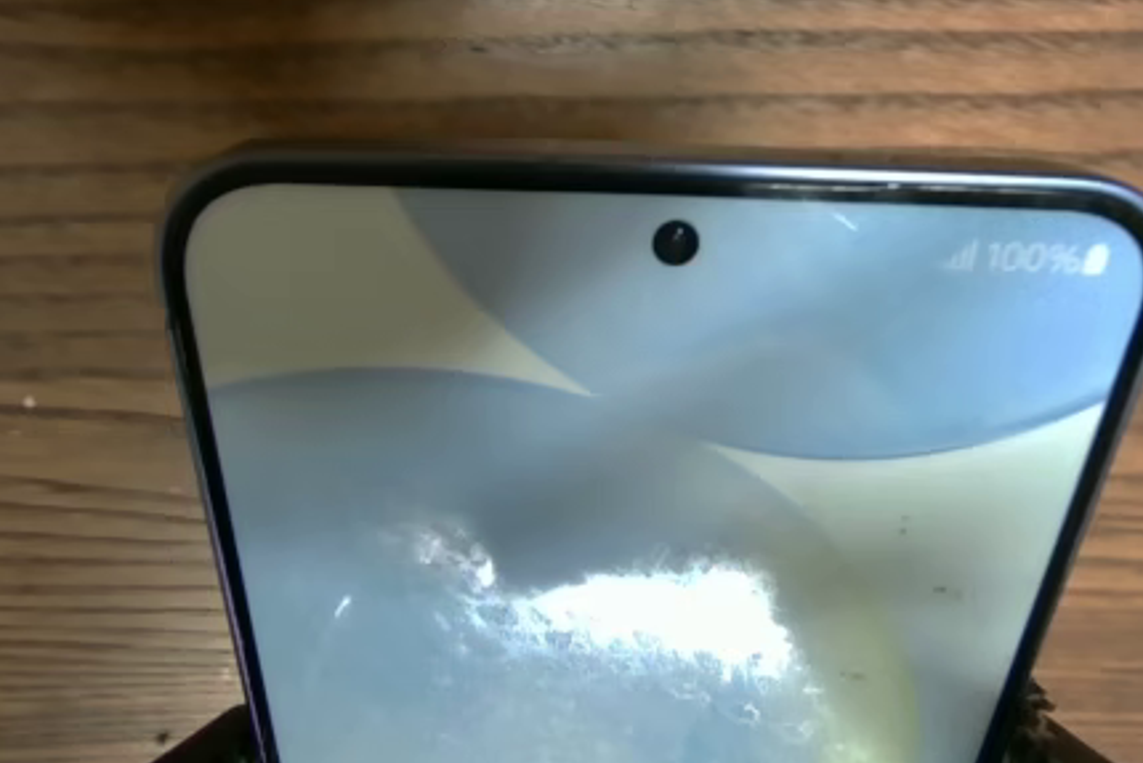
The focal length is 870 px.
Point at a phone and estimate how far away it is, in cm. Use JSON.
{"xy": [657, 418], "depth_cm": 6.6}
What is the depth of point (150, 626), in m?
0.16
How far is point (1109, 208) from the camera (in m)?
0.06
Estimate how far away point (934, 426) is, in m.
0.07
